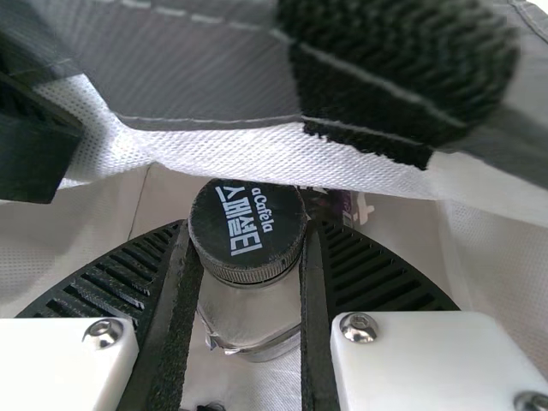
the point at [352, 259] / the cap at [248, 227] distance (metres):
0.033
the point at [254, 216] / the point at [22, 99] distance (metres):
0.066
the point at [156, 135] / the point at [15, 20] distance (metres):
0.038
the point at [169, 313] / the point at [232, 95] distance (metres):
0.051
